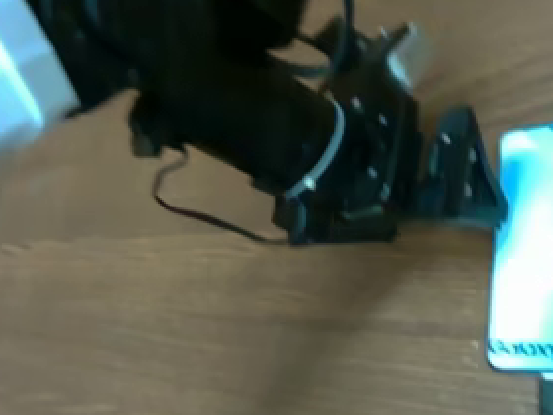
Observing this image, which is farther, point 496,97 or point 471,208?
point 496,97

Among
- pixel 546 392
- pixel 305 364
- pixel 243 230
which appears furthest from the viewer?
pixel 243 230

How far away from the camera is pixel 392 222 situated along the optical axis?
1.125 feet

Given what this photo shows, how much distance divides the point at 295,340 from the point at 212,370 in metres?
0.087

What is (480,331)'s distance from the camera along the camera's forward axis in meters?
0.389

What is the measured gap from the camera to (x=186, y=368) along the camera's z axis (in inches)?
21.61

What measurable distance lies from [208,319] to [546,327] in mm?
291

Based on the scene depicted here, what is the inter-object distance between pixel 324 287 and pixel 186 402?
0.520ft

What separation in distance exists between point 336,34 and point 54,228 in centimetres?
50.0

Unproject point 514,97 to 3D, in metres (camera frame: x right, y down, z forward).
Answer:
(0.165, -0.076, 0.432)

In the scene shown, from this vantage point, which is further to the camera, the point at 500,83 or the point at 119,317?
the point at 119,317

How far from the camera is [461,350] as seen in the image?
0.392m

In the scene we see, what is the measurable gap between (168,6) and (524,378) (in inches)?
10.92

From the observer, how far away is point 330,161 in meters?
0.330

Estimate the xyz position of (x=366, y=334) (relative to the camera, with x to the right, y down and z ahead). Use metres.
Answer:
(0.064, 0.089, 0.443)

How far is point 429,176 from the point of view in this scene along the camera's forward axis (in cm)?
33.3

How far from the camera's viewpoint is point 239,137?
311mm

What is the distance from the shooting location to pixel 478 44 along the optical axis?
1.539 feet

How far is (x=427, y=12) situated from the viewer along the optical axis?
514 millimetres

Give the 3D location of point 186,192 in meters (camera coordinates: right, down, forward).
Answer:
(-0.084, -0.014, 0.635)

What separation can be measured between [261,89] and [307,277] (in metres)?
0.218

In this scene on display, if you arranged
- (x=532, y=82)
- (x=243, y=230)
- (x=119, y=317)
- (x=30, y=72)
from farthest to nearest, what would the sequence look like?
1. (x=119, y=317)
2. (x=243, y=230)
3. (x=532, y=82)
4. (x=30, y=72)

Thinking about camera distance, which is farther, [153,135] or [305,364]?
[305,364]
